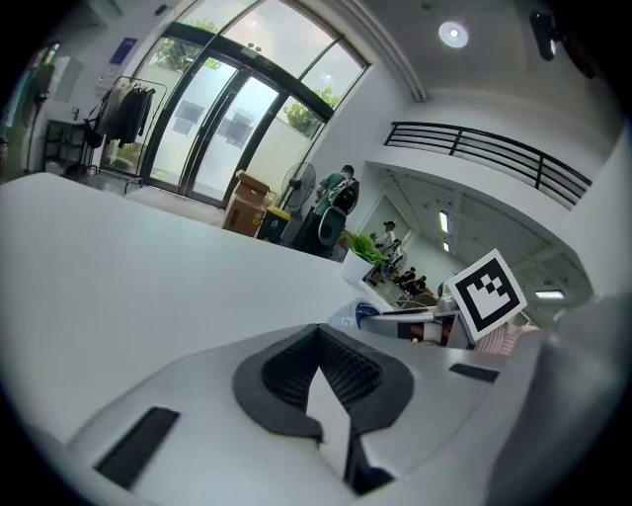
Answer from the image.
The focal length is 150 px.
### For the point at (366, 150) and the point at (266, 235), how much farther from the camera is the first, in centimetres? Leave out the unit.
60

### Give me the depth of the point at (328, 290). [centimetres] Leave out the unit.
40

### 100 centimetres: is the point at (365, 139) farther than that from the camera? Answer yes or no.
yes

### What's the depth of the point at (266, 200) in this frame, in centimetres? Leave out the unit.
265

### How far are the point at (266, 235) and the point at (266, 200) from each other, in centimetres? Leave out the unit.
89

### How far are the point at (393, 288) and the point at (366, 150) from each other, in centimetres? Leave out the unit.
475

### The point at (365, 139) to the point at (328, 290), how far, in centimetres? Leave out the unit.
350

